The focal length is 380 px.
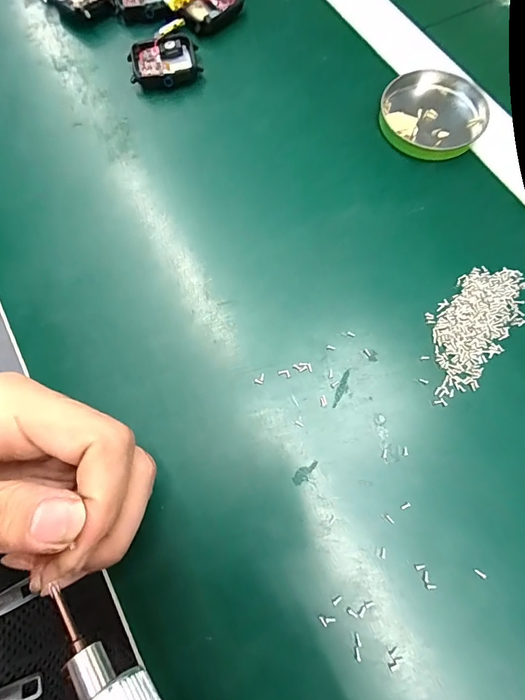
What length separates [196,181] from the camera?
238 millimetres

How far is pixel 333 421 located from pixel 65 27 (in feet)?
1.109

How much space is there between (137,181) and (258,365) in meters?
0.142

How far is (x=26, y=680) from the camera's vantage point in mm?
210

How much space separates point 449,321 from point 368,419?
7.0 cm

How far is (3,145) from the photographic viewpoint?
25.1 centimetres

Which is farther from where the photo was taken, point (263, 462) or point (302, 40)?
point (302, 40)

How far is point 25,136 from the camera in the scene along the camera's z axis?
0.252 meters

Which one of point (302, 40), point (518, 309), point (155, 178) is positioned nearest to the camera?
point (518, 309)

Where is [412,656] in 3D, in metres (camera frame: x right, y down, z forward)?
(0.064, 0.130, 0.161)

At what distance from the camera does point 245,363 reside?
20.2cm

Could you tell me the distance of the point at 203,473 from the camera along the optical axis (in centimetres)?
18.5

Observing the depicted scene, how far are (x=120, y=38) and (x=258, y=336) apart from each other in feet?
0.817

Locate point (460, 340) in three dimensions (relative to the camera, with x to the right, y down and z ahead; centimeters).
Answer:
(10.5, -0.5, 20.1)

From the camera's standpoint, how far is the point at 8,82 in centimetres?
26.6

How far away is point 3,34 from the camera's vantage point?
10.91 inches

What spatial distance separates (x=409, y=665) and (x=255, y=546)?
0.079 meters

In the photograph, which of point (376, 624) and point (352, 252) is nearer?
point (376, 624)

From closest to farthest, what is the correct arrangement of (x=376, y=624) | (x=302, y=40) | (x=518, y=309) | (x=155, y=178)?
(x=376, y=624)
(x=518, y=309)
(x=155, y=178)
(x=302, y=40)

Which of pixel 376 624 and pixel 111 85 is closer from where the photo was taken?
pixel 376 624

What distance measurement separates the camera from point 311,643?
0.532 feet

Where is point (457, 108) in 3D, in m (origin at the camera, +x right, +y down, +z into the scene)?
(0.129, -0.160, 0.252)

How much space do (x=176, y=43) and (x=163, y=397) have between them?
24.3 centimetres
